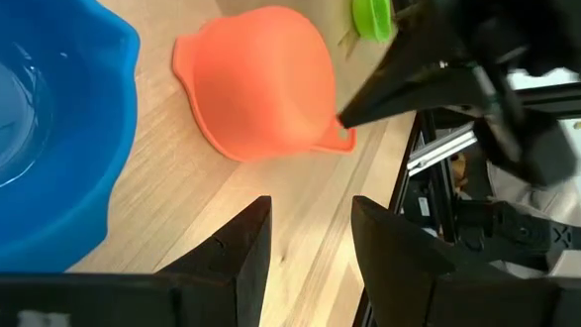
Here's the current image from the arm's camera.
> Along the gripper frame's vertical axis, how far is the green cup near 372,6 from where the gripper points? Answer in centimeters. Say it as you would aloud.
Up by eight centimetres.
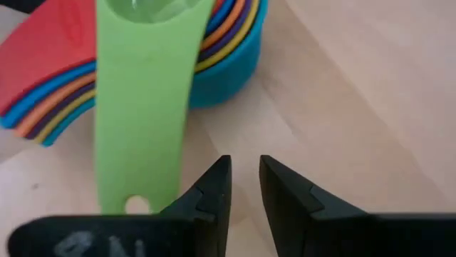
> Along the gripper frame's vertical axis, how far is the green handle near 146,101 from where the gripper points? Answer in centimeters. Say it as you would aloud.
Up by four centimetres.
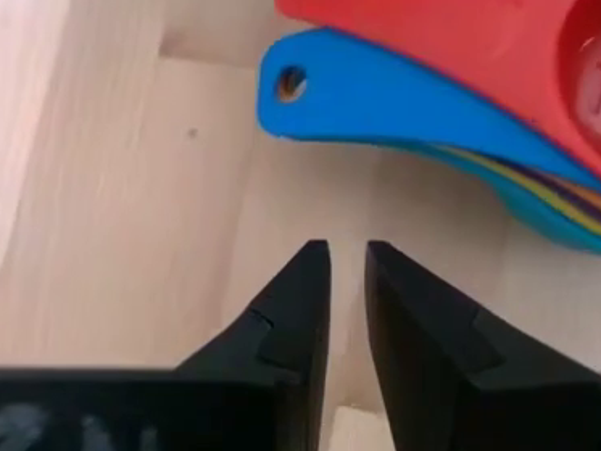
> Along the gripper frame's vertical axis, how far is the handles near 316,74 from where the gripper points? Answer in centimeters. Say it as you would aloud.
Up by four centimetres.
